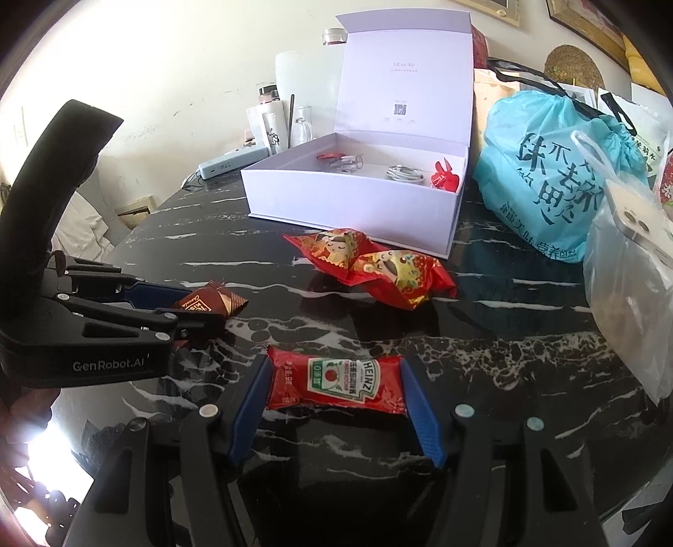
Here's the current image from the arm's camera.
Input: So is the point at (368, 329) further from the camera than 3.6 inches, would you say? Write 1 for yes and 0 for no.
Output: 1
Input: Looking at this photo, would you say the point at (283, 91) is nearer to the camera than the point at (406, 296)? Write 1 for yes and 0 for no.
Output: 0
Input: which of the point at (381, 155) and the point at (536, 176) does the camera see from farther away
Output: the point at (381, 155)
Input: Range to the point at (532, 176)?
Output: 6.4 inches
